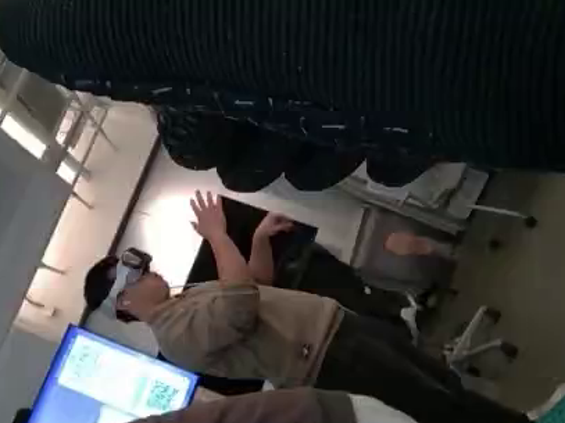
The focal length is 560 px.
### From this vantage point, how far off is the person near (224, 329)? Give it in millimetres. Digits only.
1356

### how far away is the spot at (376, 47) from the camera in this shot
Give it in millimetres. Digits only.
69

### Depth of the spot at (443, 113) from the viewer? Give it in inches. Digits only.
2.7

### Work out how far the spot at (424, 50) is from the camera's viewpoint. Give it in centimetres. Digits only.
6.7

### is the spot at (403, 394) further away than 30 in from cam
Yes

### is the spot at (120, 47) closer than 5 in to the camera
Yes

